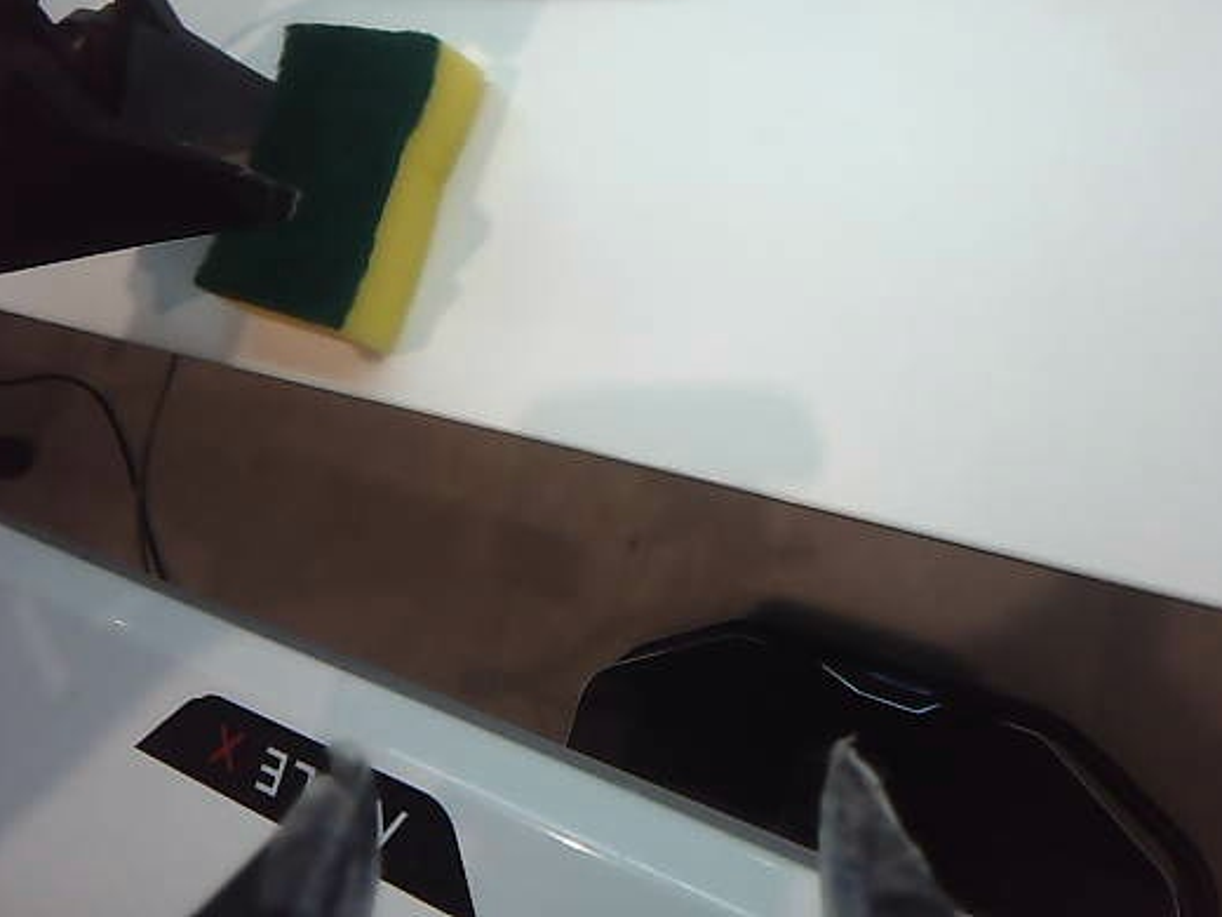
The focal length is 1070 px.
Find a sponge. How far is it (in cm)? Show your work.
Position in the image: (374, 106)
Edge pixels: (294, 316), (396, 33)
Size in pixels = √((396 - 294)² + (316 - 33)²) = 301 px
Real size ≈ 10.1 cm
Depth = focal length · real size / size in pixels = 1070 · 10.1 / 301 = 35.9 cm
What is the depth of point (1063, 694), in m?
0.958
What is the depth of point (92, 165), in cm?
29.7
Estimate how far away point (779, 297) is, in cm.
30.9
